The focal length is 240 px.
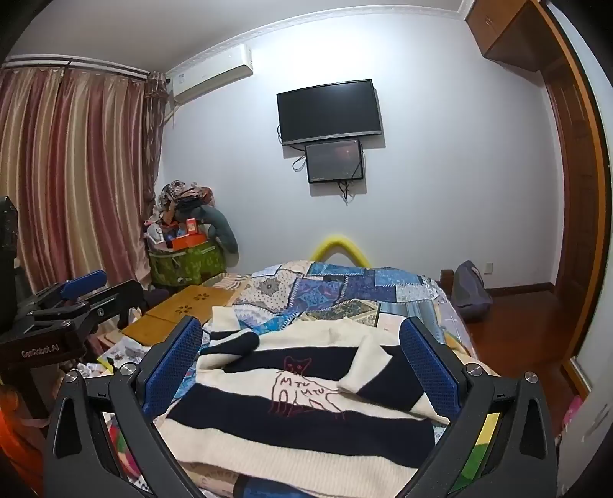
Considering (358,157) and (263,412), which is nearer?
(263,412)

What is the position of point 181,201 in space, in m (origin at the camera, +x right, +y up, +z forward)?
(-0.990, 0.441, 1.780)

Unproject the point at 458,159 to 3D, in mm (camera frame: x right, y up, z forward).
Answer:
(1172, 696, 1349)

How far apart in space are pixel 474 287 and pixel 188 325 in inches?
68.54

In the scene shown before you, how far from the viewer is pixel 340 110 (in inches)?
56.81

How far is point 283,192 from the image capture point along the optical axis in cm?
180.5

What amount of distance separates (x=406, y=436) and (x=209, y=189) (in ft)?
6.91

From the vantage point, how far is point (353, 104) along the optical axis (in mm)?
1401

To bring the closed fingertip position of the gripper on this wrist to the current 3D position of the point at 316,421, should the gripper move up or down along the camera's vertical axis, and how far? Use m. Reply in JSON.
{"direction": "down", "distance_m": 0.195}

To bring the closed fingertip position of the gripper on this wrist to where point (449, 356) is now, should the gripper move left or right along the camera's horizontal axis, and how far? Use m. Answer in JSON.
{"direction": "right", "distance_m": 0.060}

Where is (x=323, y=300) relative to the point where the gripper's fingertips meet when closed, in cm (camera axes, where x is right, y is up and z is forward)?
(8.8, -13.3, 73.4)

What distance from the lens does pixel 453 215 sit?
4.838ft

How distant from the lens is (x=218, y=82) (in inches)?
65.05

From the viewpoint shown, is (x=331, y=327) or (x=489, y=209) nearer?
(x=331, y=327)

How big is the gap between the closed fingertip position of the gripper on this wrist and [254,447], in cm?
23.7

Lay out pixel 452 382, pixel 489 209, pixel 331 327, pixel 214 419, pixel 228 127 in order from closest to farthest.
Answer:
pixel 452 382
pixel 214 419
pixel 331 327
pixel 489 209
pixel 228 127

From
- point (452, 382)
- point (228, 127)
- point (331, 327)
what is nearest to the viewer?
point (452, 382)

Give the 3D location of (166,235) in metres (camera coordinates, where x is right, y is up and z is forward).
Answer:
(-1.160, 0.168, 1.834)

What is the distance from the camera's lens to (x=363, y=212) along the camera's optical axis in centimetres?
167.6

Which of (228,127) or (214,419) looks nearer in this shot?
(214,419)

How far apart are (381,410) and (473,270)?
160.7 centimetres

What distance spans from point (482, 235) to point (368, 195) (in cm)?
98.6

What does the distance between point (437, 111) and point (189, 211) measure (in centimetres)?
210.2

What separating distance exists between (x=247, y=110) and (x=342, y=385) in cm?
202.7

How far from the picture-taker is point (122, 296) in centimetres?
12.0

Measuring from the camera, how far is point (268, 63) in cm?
152.1

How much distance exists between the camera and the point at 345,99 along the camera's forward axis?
55.32 inches
